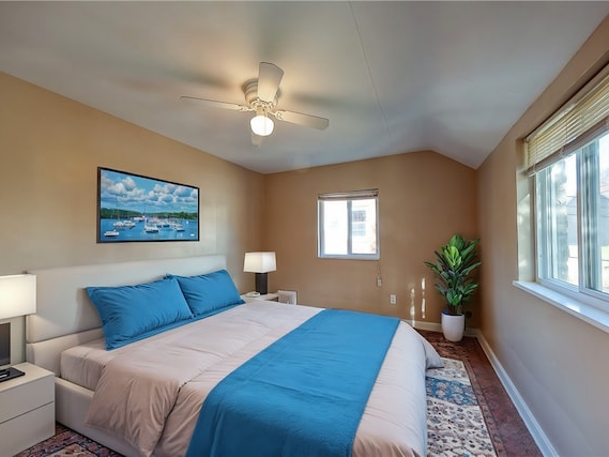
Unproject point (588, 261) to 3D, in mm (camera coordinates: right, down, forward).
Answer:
(1560, 182, 1447)

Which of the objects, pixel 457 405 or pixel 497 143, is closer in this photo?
pixel 457 405

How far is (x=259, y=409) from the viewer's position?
124cm

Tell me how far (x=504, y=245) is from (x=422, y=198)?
4.61ft

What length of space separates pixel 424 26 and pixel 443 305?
326cm

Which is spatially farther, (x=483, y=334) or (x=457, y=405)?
(x=483, y=334)

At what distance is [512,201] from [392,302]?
2.13 meters

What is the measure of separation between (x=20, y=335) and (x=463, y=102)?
3707 millimetres

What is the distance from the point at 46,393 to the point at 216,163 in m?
2.83

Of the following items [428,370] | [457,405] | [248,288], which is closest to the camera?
[457,405]

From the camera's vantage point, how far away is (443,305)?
3567 mm

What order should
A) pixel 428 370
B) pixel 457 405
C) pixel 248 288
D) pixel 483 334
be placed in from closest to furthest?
pixel 457 405 < pixel 428 370 < pixel 483 334 < pixel 248 288

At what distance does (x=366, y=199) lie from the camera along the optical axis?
161 inches

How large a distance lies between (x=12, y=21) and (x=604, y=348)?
10.8 feet

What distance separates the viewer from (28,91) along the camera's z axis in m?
2.07

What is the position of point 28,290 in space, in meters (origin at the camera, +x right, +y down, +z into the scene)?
(-1.81, 0.41, 1.83)

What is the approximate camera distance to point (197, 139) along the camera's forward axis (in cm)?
318

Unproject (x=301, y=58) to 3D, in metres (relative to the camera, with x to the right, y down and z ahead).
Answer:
(-0.02, -1.07, 1.71)

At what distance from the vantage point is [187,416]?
138 centimetres

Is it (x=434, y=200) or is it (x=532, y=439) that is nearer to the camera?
(x=532, y=439)

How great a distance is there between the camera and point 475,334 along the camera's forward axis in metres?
3.41

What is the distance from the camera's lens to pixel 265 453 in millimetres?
1146

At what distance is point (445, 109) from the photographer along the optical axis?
2.27 metres
